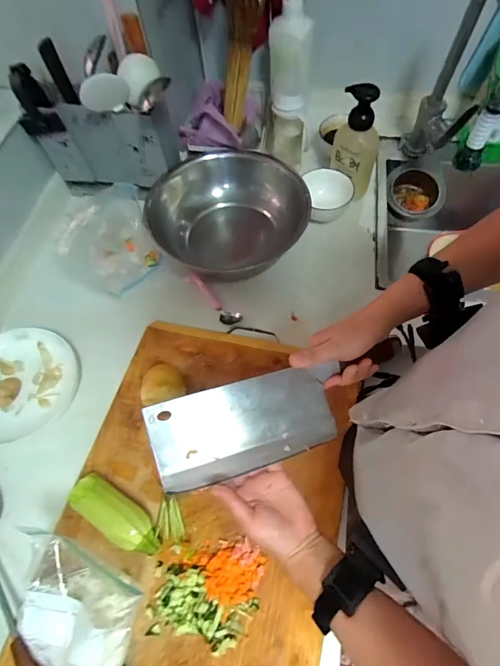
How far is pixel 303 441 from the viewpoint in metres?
0.411

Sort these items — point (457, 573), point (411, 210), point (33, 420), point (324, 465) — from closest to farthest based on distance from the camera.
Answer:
1. point (457, 573)
2. point (324, 465)
3. point (33, 420)
4. point (411, 210)

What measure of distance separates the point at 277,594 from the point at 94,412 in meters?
0.388

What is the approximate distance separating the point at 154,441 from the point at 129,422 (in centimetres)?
19.6

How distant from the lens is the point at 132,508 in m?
0.449

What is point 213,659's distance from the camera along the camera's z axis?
15.72 inches

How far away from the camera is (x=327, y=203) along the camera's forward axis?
75.8cm

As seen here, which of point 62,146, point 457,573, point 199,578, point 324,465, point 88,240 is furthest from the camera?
point 62,146

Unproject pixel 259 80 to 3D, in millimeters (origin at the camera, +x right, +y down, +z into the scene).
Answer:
(25, -551, 825)

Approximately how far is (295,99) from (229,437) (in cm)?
61.3

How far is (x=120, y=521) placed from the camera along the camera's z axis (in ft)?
1.417

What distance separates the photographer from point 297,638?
0.400 m

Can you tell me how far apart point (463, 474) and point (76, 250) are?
623 millimetres

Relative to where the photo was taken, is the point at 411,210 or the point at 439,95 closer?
the point at 439,95

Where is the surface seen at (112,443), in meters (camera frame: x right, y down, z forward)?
(-0.200, 0.164, 0.532)

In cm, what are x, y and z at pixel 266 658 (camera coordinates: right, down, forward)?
(1.9, 37.5, 39.2)

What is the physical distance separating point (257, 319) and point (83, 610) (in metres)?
0.464

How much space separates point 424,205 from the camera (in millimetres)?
844

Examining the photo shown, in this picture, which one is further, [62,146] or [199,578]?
[62,146]

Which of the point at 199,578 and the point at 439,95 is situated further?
the point at 439,95

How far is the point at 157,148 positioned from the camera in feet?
2.221

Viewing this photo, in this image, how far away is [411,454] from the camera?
1.024 ft

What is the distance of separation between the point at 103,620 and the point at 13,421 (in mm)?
326
